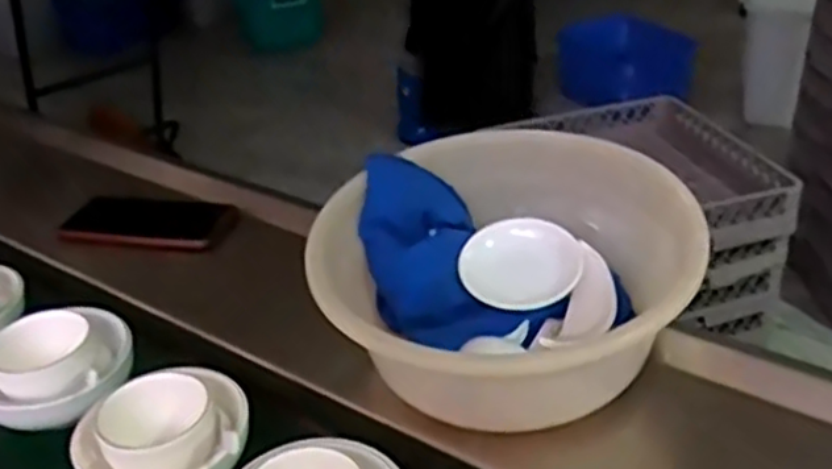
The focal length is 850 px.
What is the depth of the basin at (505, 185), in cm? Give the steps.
Opposite edges: (305, 256), (710, 256)
Physical span ≈ 29.5 cm
Span in pixels = 710 − 305 = 405 px
Depth = focal length × physical span / span in pixels = 850 × 29.5 / 405 = 61.9 cm
